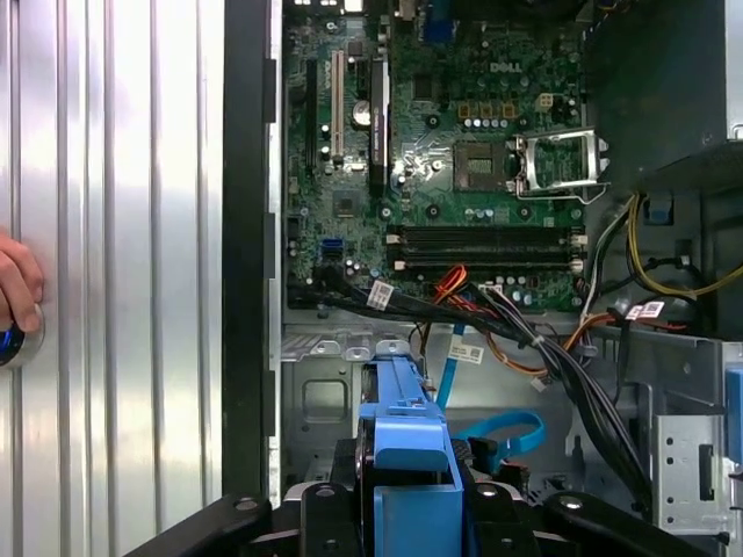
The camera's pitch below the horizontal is 88°.
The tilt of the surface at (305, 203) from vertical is 87°.
